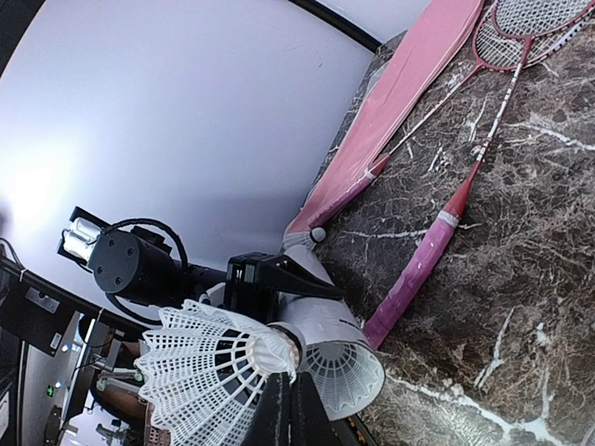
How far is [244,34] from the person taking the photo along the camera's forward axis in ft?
2.424

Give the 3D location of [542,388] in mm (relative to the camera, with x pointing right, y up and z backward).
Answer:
(178, -116, -153)

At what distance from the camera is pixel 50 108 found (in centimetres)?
62.9

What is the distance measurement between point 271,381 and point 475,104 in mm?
408

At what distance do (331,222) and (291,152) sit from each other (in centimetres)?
29.6

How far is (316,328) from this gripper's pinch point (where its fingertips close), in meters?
0.108

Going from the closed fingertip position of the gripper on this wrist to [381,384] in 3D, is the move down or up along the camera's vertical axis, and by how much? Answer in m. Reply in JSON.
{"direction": "down", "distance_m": 0.049}

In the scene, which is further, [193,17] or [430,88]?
[193,17]

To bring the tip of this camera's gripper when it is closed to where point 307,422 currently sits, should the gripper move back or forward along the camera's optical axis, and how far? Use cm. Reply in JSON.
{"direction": "back", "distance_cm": 2.9}

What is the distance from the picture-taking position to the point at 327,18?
769 millimetres

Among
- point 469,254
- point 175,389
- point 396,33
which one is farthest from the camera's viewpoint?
point 396,33

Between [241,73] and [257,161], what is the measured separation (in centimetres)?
23.5

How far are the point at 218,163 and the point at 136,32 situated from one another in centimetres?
42.3

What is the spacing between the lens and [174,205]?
2.494 feet

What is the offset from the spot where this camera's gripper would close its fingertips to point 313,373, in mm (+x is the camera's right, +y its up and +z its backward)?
(18, -59, -123)

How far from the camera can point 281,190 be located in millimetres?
823

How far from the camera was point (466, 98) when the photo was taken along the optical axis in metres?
0.364

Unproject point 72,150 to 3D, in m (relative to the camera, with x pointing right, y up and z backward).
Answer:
(-0.547, 0.186, -0.667)

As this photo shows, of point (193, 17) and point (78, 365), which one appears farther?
point (78, 365)

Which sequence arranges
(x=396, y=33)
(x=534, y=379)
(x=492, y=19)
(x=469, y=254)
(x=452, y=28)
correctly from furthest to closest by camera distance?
(x=396, y=33) > (x=452, y=28) > (x=492, y=19) > (x=469, y=254) > (x=534, y=379)

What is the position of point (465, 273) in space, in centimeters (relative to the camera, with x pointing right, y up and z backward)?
(16.9, -4.8, -27.1)

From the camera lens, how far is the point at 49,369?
10.335ft

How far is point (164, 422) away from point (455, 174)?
367 mm

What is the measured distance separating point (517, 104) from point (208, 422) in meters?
0.392

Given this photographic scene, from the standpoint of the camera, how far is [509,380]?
0.181 m

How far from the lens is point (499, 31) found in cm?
31.5

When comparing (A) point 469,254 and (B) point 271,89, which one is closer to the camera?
(A) point 469,254
